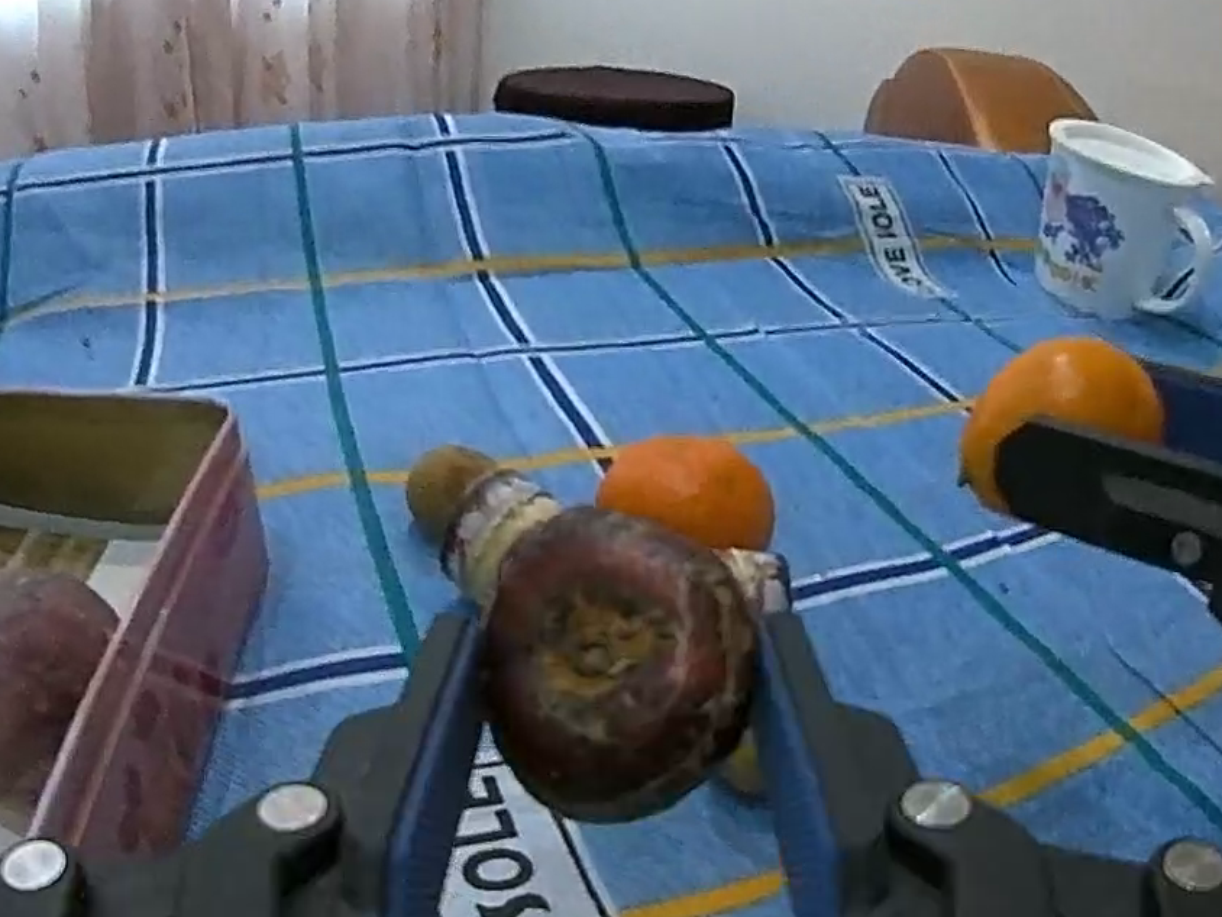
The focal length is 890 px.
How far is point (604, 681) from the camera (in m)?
0.105
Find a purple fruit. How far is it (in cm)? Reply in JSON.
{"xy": [12, 687], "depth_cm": 12.9}
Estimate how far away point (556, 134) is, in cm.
45.5
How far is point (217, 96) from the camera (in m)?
1.382
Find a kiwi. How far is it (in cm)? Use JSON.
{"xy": [449, 480], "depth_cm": 23.8}
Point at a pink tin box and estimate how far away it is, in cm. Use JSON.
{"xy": [178, 701], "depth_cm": 15.9}
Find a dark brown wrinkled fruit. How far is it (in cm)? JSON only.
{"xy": [620, 672], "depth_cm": 10.5}
